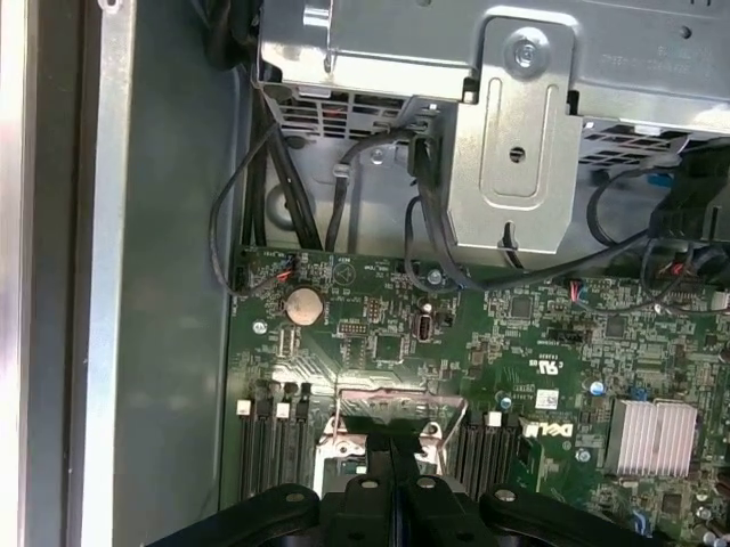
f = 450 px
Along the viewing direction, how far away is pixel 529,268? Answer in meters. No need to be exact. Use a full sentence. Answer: The depth of pixel 529,268 is 0.27 meters.
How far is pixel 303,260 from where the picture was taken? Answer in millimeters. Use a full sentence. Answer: The depth of pixel 303,260 is 252 millimeters.
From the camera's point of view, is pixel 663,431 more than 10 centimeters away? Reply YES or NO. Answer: YES
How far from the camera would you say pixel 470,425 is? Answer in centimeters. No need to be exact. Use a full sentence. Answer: From the viewpoint of this photo, pixel 470,425 is 26 centimeters away.
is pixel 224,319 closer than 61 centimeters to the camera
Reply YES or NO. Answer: YES
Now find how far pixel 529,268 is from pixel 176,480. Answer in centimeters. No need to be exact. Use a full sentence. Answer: Taking depth into account, pixel 176,480 and pixel 529,268 are 22 centimeters apart.
